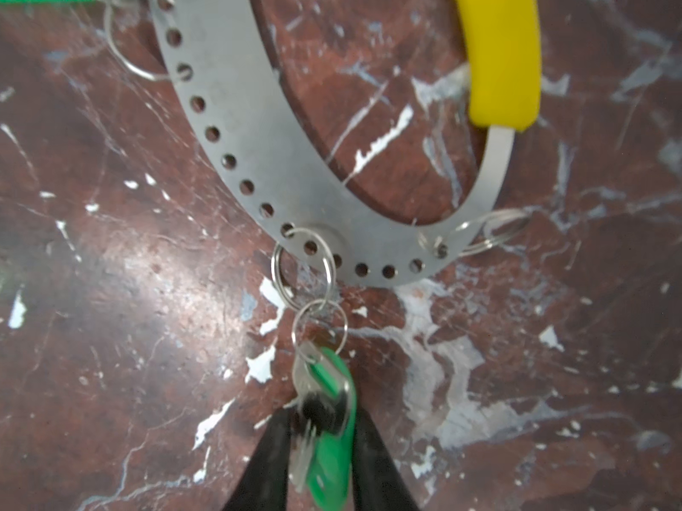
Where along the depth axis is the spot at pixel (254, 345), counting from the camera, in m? About 0.094 meters
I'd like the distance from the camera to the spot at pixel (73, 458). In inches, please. About 3.8 inches
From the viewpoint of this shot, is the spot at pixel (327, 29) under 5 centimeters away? Nope
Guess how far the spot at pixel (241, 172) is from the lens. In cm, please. About 8.1 centimeters
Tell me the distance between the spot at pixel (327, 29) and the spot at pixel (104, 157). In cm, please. About 7.5 centimeters
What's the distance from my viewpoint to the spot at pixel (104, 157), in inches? About 3.2 inches
